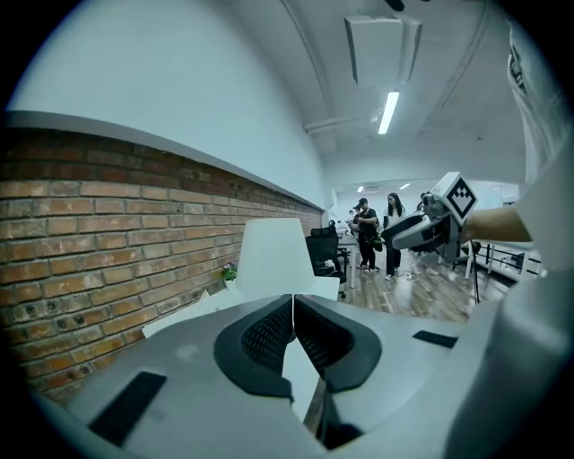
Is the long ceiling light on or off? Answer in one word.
On

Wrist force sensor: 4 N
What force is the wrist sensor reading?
The wrist force sensor is reading 4 N.

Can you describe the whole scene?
This is a wide, fisheye view of a bright indoor room with a brick wall on the left, white walls above it and a wood-look floor. A gripper with dark fingers fills the foreground, and another handheld device with a black and white patterned marker is held up on the right. A few people are standing further back in the room.

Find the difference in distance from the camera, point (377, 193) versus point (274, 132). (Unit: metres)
2.80m

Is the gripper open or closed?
The gripper looks closed, with the tips of its two dark fingers meeting.

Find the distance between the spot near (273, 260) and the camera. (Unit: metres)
0.30m

